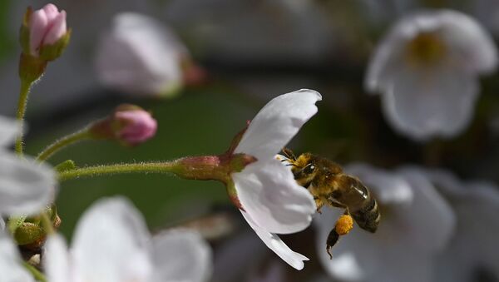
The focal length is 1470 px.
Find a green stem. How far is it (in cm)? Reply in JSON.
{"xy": [172, 166], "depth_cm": 15.8}
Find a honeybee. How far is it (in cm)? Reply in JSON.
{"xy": [334, 192], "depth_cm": 17.5}
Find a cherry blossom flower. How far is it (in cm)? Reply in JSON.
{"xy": [272, 177], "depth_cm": 15.5}
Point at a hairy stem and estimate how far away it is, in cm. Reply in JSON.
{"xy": [122, 170], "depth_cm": 14.8}
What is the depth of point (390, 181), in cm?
23.6
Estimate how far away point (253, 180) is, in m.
0.157
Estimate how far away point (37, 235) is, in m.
0.148
